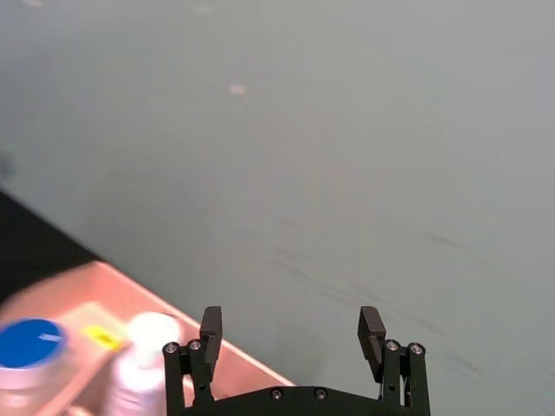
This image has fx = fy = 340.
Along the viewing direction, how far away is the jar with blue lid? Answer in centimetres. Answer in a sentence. From the viewpoint of this photo, the jar with blue lid is 26 cm away.
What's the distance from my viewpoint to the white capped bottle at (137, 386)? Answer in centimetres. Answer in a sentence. The white capped bottle at (137, 386) lies at roughly 25 cm from the camera.
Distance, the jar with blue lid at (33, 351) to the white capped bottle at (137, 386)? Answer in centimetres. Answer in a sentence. The 3D distance between the jar with blue lid at (33, 351) and the white capped bottle at (137, 386) comes to 9 cm.
